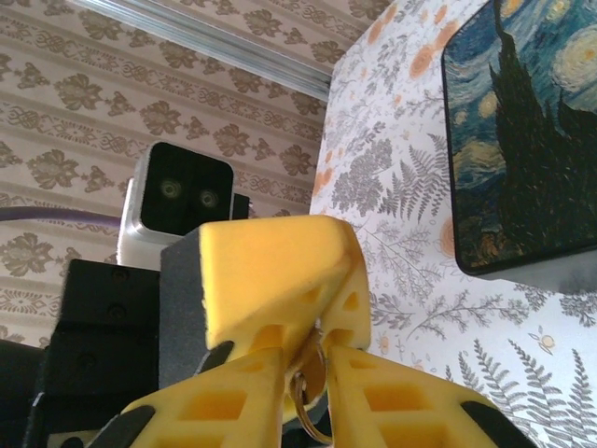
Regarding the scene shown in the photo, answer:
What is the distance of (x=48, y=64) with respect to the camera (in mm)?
609

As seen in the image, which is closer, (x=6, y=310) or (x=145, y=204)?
(x=145, y=204)

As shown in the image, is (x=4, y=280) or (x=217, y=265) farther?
(x=4, y=280)

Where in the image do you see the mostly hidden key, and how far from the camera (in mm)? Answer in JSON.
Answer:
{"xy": [314, 377], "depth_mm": 98}

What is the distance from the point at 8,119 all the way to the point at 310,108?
0.541 meters

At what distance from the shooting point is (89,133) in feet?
2.032

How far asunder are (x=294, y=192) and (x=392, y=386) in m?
0.687

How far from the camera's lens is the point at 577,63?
0.553 ft

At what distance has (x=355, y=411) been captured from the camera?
61mm

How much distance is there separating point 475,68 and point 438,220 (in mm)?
157

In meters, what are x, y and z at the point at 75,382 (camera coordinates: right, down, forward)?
(-0.066, 0.047, 0.106)

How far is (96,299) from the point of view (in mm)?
120

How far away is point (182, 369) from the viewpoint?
3.53 inches

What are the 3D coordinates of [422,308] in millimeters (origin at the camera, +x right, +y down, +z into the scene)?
(115, 81, 347)

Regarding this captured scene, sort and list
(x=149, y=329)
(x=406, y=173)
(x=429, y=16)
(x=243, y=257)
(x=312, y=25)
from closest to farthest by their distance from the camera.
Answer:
(x=243, y=257) → (x=149, y=329) → (x=406, y=173) → (x=429, y=16) → (x=312, y=25)

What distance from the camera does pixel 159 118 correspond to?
0.668 m

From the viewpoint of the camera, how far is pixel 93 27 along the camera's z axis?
64.4 centimetres

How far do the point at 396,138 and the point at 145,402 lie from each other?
1.439 ft
